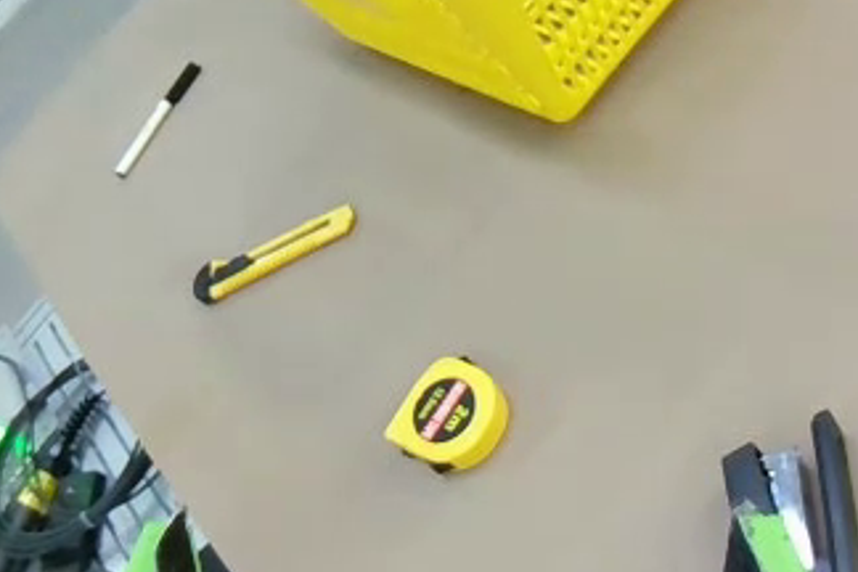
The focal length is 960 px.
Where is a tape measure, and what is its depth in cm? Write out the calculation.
Pixel: (454, 419)
Opposite edges: (425, 459), (484, 375)
Apparent span = √((484 - 425)² + (459 - 375)²) = 103 px
True span ≈ 5.6 cm
Depth = focal length × true span / apparent span = 960 × 5.6 / 103 = 52.2 cm
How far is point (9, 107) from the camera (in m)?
3.62
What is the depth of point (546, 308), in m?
0.55
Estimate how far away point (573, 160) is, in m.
0.61
